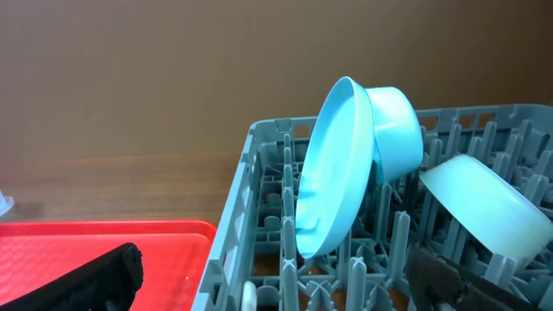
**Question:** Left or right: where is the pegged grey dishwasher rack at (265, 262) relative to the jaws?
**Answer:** Left

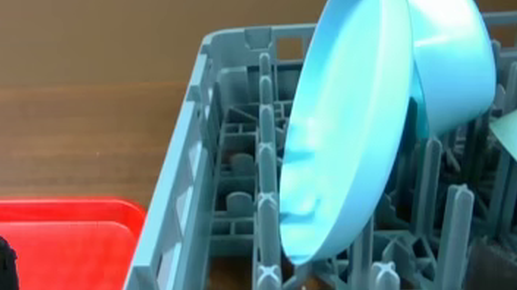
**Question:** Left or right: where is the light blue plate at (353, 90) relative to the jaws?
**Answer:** Right

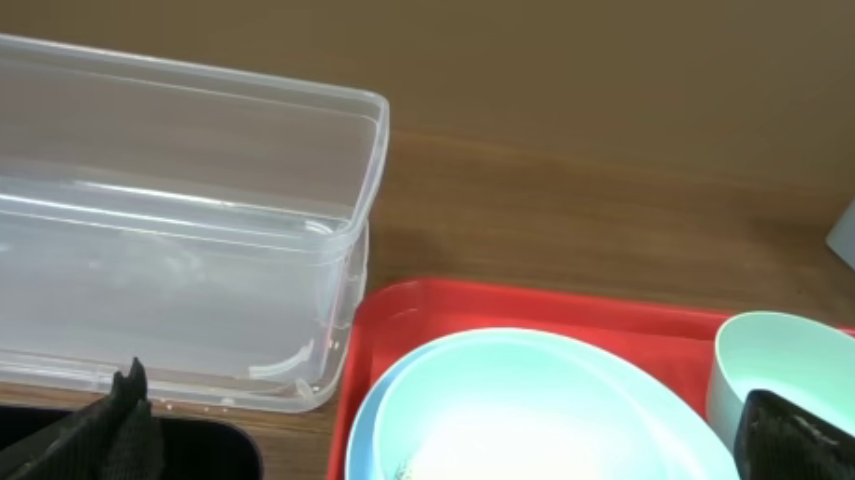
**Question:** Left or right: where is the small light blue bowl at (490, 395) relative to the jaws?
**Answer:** Right

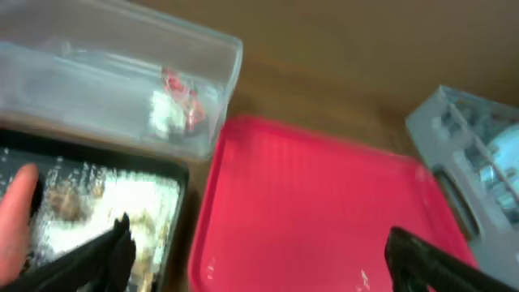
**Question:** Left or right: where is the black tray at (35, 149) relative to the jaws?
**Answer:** Left

